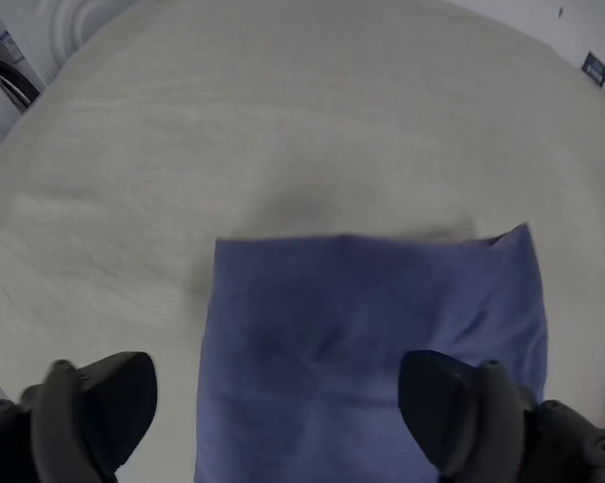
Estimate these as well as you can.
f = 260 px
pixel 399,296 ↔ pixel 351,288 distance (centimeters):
3.5
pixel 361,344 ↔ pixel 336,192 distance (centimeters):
11.9
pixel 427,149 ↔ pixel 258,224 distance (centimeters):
17.8
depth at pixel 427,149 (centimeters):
22.9
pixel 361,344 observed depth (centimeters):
16.6
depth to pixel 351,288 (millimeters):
173
